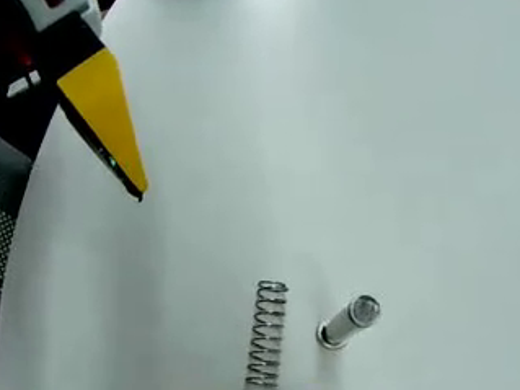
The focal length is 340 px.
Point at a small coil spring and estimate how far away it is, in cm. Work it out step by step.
Position in the image: (271, 304)
Edges: (261, 386), (274, 281)
Size in pixels = sqrt((274 - 261)^2 + (386 - 281)^2) = 106 px
Physical size ≈ 5.4 cm
Distance from the camera = focal length * physical size / size in pixels = 340 * 5.4 / 106 = 17.3 cm
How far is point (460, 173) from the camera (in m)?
0.22
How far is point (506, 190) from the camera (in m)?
0.21
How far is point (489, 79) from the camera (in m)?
0.27
